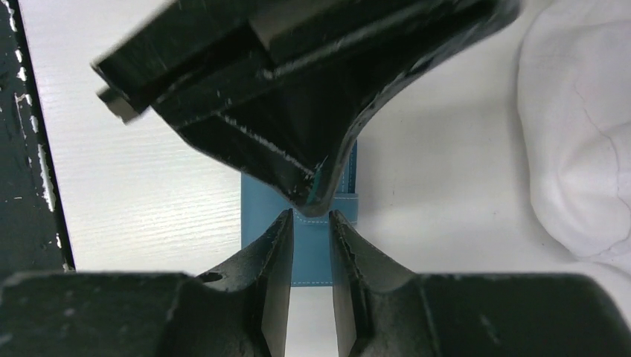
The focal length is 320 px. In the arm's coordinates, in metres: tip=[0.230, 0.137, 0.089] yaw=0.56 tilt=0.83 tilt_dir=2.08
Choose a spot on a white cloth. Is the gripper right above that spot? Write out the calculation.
White cloth: pixel (581, 149)
Going straight down, the gripper lands at: (310, 215)
Offset right in the image ≈ 0.182 m
Offset up in the image ≈ 0.034 m
Image right, in the arm's axes = (cos(yaw), sin(yaw)) = (cos(0.56), sin(0.56)) = (0.847, 0.531)
Image up, in the arm's axes = (-sin(yaw), cos(yaw)) = (-0.531, 0.847)
Move = offset right * image right + offset up * image up = 0.182 * (0.847, 0.531) + 0.034 * (-0.531, 0.847) = (0.136, 0.125) m
Target = tip + move = (0.230, 0.137) + (0.136, 0.125) = (0.366, 0.262) m
Distance to move = sqrt(0.136^2 + 0.125^2) = 0.185 m
Lined up (within 0.02 m)? 0.185 >= 0.02, so no
